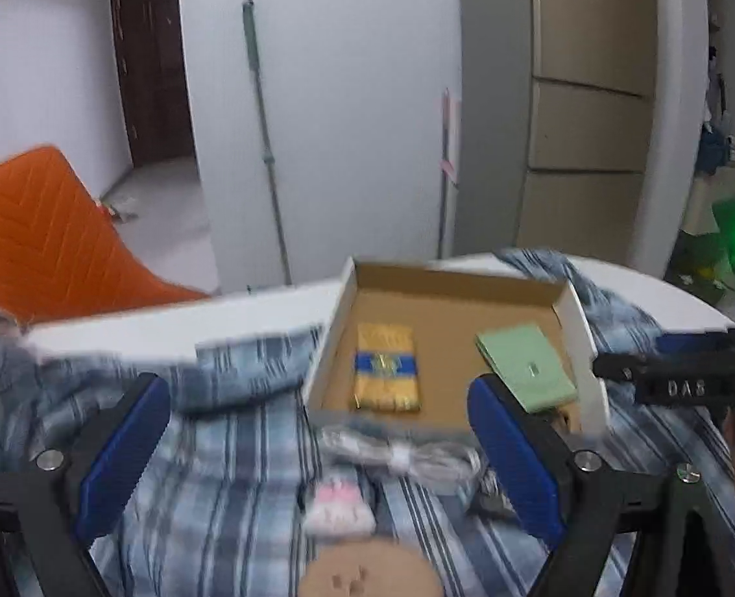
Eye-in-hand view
The range from the camera to the orange quilted chair at pixel (41, 237) is 60.9 centimeters.
The estimated depth of the surface at (85, 31) from the camera is 212.9 centimeters.
Between the small pink-and-white plush at pixel (339, 503) and the round tan disc at pixel (372, 591), the distance is 6.5 centimeters.
The camera is separated from the round tan disc at pixel (372, 591) by 18.2 centimeters.
In camera coordinates, the small pink-and-white plush at pixel (339, 503) has a depth of 23.2 centimeters.
